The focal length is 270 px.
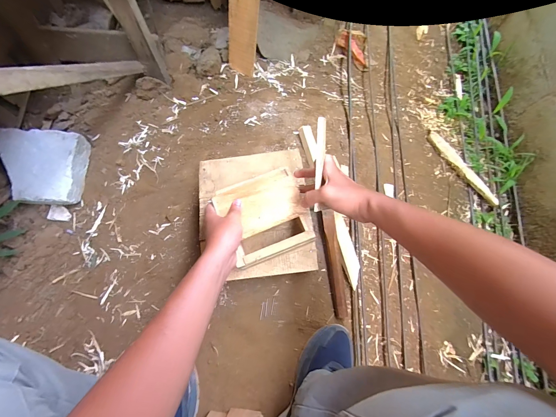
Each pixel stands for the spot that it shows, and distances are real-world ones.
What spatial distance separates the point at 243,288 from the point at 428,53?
3.793 ft

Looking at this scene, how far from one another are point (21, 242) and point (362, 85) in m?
1.143

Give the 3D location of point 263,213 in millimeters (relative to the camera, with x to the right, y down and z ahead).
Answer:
(-27, 10, 486)

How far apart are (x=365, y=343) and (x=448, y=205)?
1.579ft

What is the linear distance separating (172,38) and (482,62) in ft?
3.744

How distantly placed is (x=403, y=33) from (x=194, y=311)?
4.099 feet

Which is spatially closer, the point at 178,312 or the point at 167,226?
the point at 178,312

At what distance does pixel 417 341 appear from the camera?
0.634m

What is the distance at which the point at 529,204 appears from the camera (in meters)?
0.738

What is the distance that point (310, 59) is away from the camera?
0.959 metres

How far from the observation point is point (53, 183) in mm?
701

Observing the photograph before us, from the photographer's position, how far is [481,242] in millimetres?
248

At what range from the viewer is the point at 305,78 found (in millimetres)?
895

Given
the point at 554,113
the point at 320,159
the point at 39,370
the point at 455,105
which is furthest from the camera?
the point at 455,105

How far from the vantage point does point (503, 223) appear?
77.1 cm

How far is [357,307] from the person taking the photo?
0.634 m

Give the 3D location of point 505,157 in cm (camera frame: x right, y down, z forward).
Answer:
(70.3, -15.6, 82.2)

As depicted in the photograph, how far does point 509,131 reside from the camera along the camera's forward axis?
84.4 cm

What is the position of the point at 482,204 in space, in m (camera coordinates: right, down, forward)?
(0.617, -0.012, 0.802)

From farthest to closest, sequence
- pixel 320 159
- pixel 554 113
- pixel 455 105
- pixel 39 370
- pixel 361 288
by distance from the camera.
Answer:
pixel 455 105, pixel 554 113, pixel 361 288, pixel 320 159, pixel 39 370

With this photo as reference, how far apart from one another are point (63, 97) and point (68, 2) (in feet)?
1.177

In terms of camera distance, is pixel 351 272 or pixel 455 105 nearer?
pixel 351 272

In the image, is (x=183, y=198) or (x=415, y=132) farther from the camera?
(x=415, y=132)
